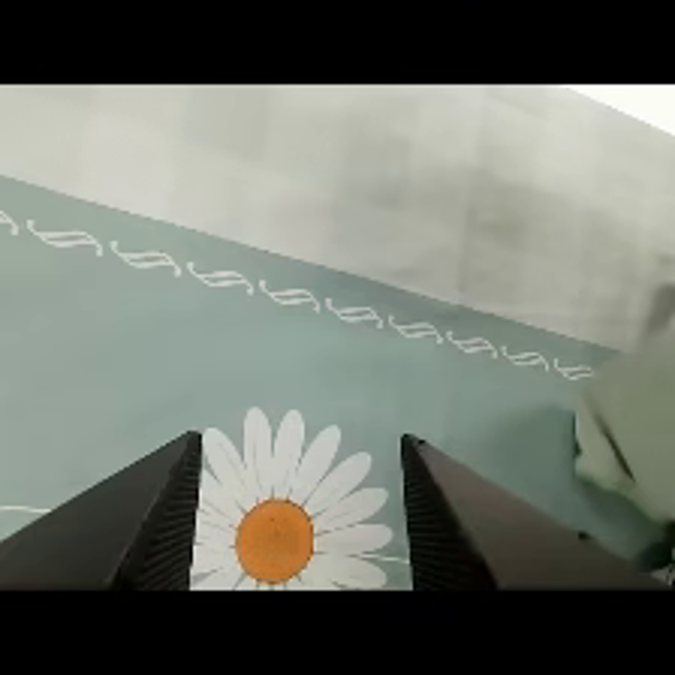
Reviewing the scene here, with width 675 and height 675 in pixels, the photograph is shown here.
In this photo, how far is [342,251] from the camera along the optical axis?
357mm

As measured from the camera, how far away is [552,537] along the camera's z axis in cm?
8.2

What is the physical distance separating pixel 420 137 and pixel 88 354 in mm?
202

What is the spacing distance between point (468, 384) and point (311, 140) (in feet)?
0.48

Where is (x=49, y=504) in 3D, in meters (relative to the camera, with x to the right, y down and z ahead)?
(-0.109, 0.064, 0.297)

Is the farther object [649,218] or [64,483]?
[649,218]

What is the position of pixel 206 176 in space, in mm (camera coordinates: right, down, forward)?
(-50, -80, 334)

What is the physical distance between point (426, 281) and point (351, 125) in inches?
3.46

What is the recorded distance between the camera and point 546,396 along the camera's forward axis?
0.40 m

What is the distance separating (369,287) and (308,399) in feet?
0.21

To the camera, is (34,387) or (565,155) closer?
(34,387)

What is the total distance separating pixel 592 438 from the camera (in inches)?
15.95

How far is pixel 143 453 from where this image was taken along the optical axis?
1.028 feet

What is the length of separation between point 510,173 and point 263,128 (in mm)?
143

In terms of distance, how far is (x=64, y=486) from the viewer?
300 millimetres

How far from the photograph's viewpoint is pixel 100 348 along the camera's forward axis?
31.1 centimetres

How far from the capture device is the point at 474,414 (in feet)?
1.24

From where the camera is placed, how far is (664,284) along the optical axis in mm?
435

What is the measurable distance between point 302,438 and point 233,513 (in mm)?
47

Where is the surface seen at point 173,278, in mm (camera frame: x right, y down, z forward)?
(-63, -32, 325)

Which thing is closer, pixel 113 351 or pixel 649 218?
pixel 113 351
